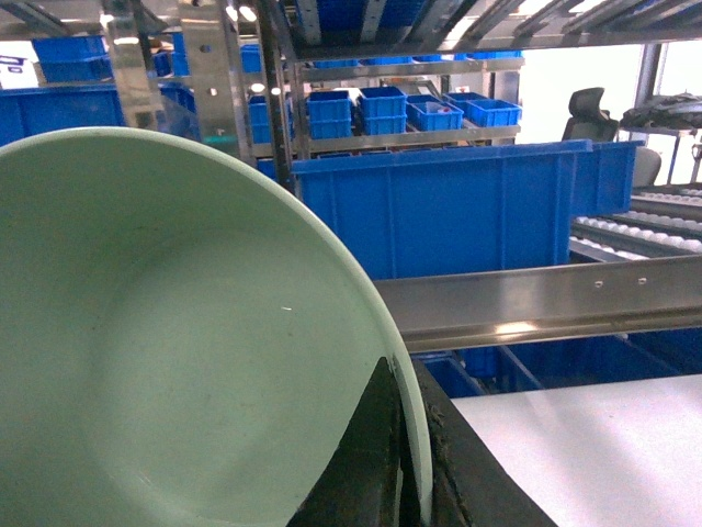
Q1. depth from camera for the white counter seen at (592,451)
A1. Approximately 53.5 cm.

Q2. Range to the large blue crate seen at (461,210)?
A2. That's 52.9 cm.

Q3. nearer the camera? the point at (89,183) or the point at (323,52)
A3. The point at (89,183), I think.

Q4. Determine whether the point at (65,467) is positioned farther from the camera than the point at (629,416). Write 1 for yes and 0 for no.
A4. 0

Q5. In this picture, how far from the camera is the green bowl seen at (188,362)?
A5. Close to 12.4 cm.

Q6. If I'm looking through this camera, how far away is the point at (194,325)?
A6. Estimated at 12.2 cm.

Q7. Would you say the point at (234,325) sits under 6.5 cm away from the camera? Write 1 for yes and 0 for no.
A7. 0

